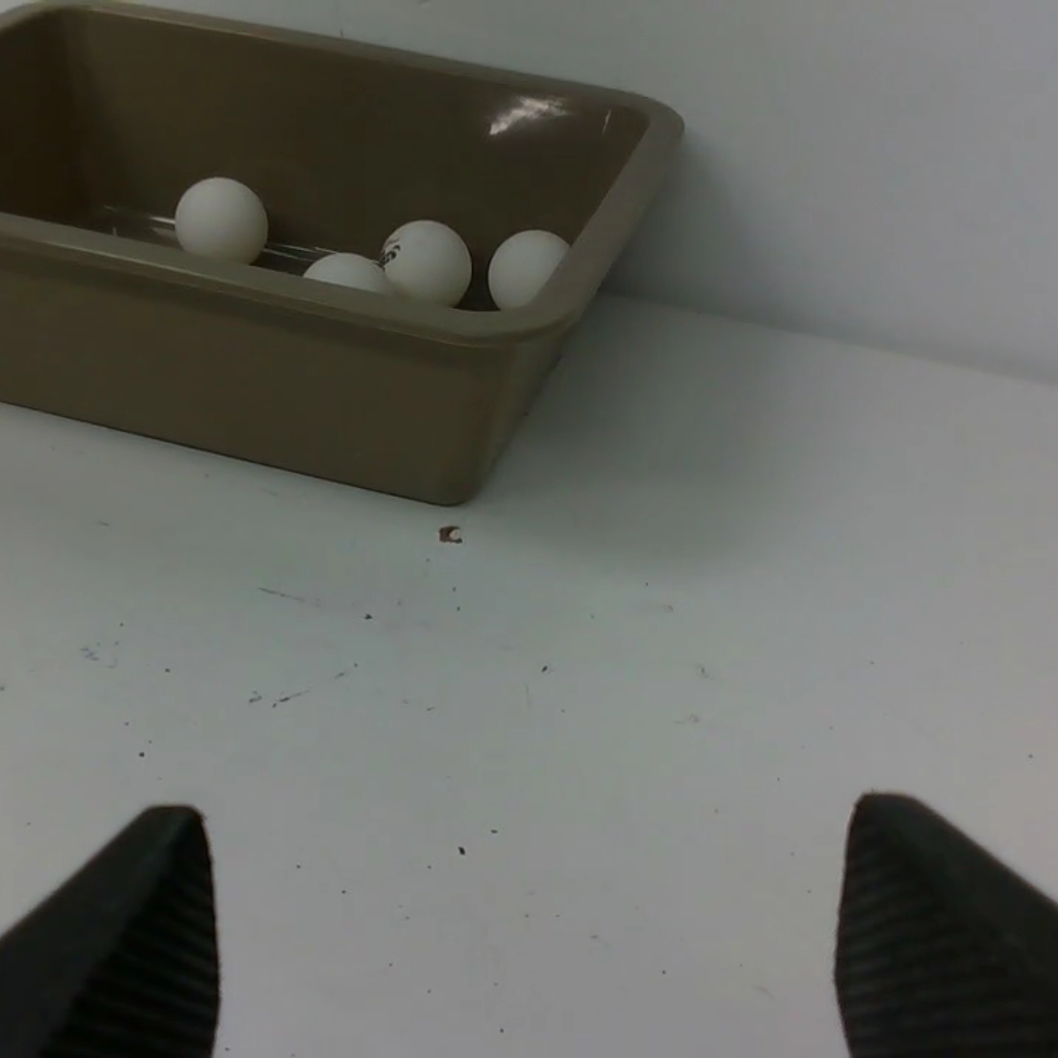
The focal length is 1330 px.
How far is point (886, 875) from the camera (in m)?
0.105
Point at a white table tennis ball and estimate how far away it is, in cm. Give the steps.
Pixel: (221, 225)
Endpoints: (177, 211), (267, 226)
Span in the image = sqrt((267 - 177)^2 + (226 - 211)^2) = 91 px
Real span ≈ 3.9 cm
Distance = focal length * real span / span in the image = 1330 * 3.9 / 91 = 57.0 cm
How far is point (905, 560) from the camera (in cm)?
47.3
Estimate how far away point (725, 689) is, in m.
0.415
